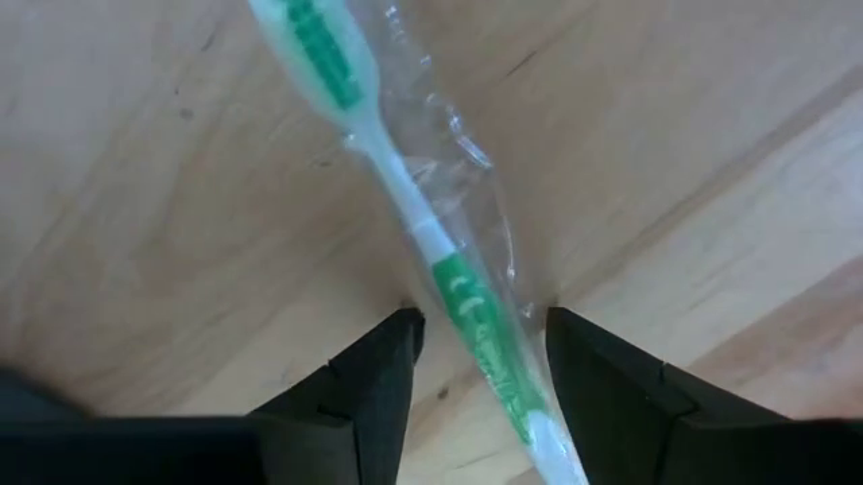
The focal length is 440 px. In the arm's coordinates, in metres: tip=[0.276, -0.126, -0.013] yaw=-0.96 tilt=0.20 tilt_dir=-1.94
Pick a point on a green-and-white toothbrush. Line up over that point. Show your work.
Green-and-white toothbrush: pixel (316, 38)
Going straight down, the gripper lands at: (475, 323)
Offset right in the image ≈ -0.030 m
Offset up in the image ≈ 0.065 m
Image right, in the arm's axes = (cos(yaw), sin(yaw)) = (cos(-0.96), sin(-0.96)) = (0.574, -0.819)
Image up, in the arm's axes = (-sin(yaw), cos(yaw)) = (0.819, 0.574)
Move = offset right · image right + offset up · image up = -0.030 · (0.574, -0.819) + 0.065 · (0.819, 0.574) = (0.036, 0.062) m
Target = tip + move = (0.276, -0.126) + (0.036, 0.062) = (0.312, -0.064) m
Distance to move = √(0.036² + 0.062²) = 0.072 m
Lined up before the move (within 0.02 m)? 0.072 ≥ 0.02, so no
